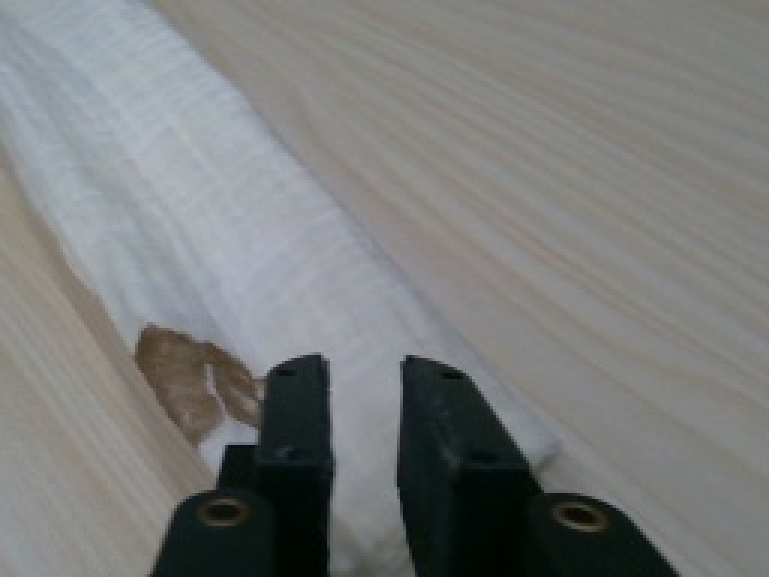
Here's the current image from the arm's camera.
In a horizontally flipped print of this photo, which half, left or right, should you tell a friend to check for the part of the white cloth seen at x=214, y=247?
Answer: right
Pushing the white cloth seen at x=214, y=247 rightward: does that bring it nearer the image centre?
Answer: yes
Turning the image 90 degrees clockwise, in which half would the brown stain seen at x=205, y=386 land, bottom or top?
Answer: top
